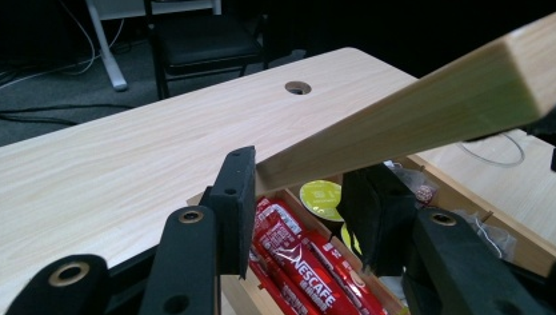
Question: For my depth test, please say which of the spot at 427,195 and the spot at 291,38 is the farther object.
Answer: spot at 291,38

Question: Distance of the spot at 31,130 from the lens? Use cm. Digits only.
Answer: 130.2

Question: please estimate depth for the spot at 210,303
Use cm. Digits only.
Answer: 4.8

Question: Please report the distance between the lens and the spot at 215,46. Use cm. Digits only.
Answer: 111.3

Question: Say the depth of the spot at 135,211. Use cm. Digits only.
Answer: 31.5

